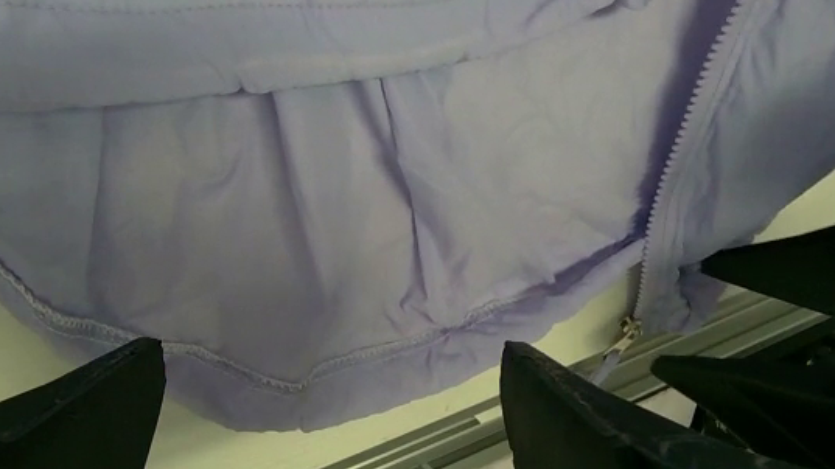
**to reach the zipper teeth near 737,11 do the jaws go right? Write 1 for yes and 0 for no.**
1

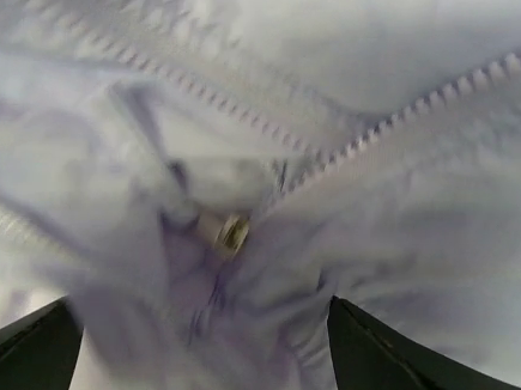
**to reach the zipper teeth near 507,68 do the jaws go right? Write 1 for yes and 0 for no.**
1

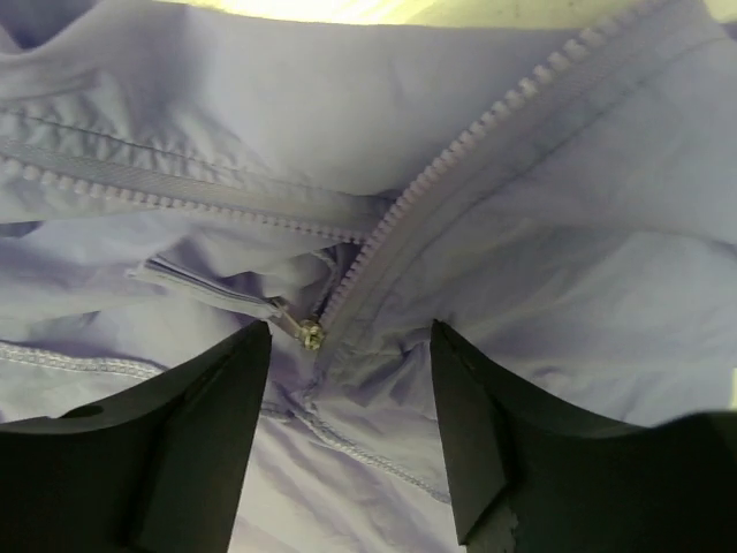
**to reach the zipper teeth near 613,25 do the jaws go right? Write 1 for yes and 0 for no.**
1

